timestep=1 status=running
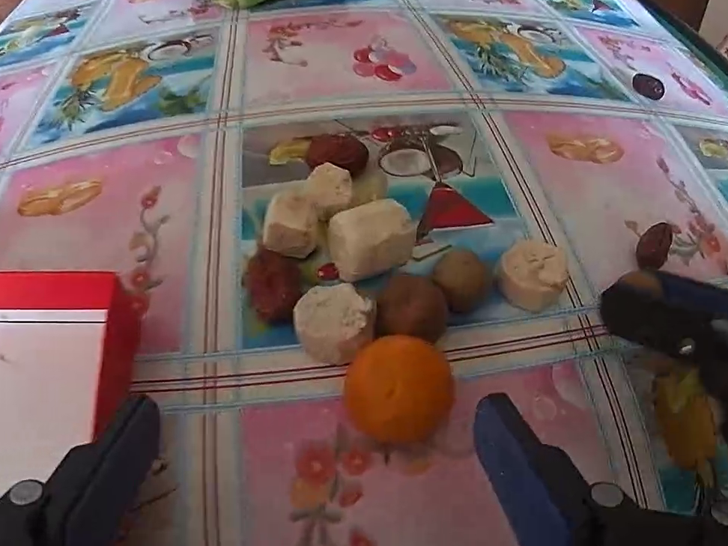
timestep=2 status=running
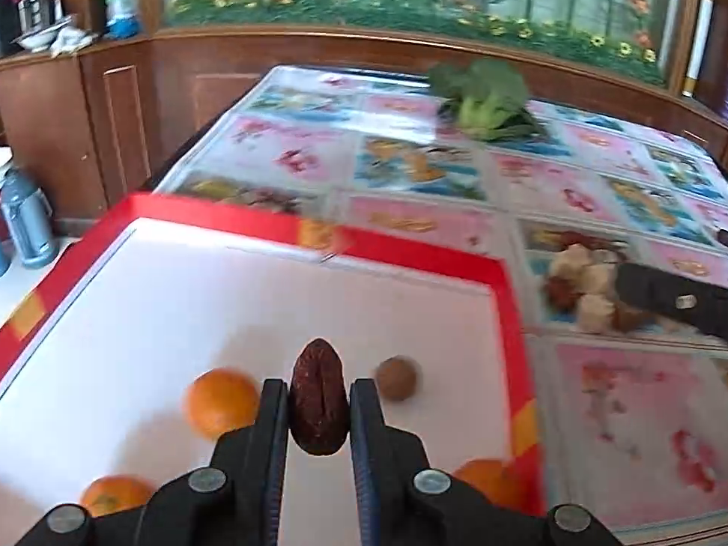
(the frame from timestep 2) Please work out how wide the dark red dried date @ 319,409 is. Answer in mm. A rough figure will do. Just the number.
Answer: 14
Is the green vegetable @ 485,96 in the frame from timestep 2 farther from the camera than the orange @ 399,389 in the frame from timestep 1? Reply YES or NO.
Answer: YES
